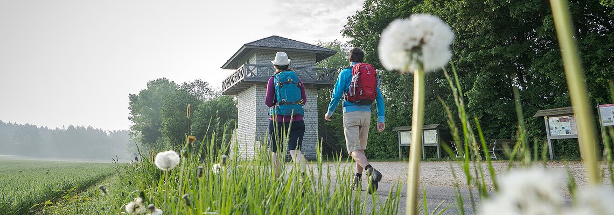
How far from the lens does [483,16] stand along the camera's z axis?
14.1 m

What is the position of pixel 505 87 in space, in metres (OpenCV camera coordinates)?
(8.34, -0.85, 15.87)

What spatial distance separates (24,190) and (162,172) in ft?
6.97

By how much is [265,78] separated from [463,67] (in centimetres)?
1062

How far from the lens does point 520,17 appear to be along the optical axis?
13.5 m

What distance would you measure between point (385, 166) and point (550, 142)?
572cm

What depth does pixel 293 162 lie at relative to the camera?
6.73 ft

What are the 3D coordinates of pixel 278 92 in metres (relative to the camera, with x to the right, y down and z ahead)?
(-0.34, -0.18, 4.43)

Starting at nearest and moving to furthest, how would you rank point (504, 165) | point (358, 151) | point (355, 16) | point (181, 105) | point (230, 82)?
point (358, 151) → point (504, 165) → point (355, 16) → point (230, 82) → point (181, 105)

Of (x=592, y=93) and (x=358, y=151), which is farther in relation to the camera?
(x=592, y=93)

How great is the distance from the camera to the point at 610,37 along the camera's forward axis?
12.0 meters

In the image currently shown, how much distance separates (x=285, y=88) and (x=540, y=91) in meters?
13.7

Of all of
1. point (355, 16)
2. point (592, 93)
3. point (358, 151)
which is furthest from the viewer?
point (355, 16)

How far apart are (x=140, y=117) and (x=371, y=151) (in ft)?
132

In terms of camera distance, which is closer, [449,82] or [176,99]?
[449,82]

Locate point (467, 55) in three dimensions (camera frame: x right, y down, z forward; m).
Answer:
(6.47, -2.11, 15.20)

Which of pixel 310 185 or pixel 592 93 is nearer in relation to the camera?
pixel 310 185

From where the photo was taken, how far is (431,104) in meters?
18.0

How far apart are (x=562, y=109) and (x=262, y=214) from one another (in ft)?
44.1

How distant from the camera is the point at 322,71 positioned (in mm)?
23375

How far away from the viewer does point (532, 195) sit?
10.2 inches

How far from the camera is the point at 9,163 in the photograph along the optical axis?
26062 mm

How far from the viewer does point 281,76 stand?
4.44 m
